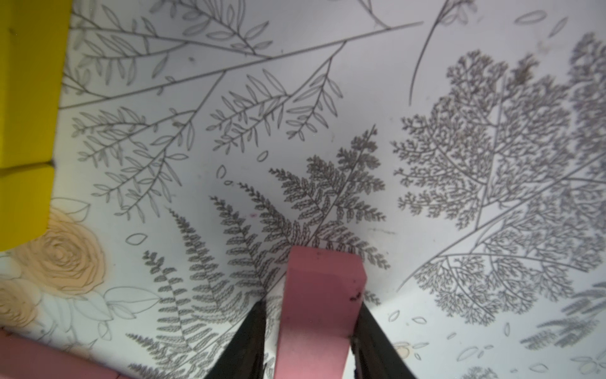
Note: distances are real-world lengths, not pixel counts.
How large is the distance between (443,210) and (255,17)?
0.311 feet

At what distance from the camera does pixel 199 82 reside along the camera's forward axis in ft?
0.24

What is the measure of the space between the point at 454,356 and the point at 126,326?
162mm

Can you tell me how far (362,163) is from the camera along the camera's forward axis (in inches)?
3.19

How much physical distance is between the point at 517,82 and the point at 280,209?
94 mm

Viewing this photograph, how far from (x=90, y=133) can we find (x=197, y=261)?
60 millimetres

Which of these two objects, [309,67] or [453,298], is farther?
[453,298]

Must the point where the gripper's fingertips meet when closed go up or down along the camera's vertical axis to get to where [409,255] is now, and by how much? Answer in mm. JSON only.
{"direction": "up", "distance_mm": 25}

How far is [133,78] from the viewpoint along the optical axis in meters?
0.07

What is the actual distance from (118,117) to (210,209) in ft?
0.15

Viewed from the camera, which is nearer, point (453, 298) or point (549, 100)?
point (549, 100)

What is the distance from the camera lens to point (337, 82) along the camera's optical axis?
0.07 metres

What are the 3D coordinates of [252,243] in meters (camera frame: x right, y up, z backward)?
(-0.023, -0.021, -0.091)

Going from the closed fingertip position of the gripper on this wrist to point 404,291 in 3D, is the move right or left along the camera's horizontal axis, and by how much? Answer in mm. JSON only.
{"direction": "right", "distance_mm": 44}

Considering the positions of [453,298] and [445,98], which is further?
[453,298]

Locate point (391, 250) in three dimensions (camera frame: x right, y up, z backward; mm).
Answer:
(37, -24, -91)

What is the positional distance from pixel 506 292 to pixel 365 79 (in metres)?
0.11

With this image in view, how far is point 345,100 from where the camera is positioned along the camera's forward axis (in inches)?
2.96

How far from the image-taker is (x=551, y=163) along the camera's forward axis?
0.263 feet

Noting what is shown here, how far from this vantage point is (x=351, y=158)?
8.0cm

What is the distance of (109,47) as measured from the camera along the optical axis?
0.234ft

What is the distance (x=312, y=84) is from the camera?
0.242 feet

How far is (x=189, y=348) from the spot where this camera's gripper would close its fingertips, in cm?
6.5

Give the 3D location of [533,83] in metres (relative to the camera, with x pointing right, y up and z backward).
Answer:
(0.078, 0.034, -0.073)

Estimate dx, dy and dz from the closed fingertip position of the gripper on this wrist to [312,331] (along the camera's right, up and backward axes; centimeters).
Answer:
(0.2, 0.0, 1.4)
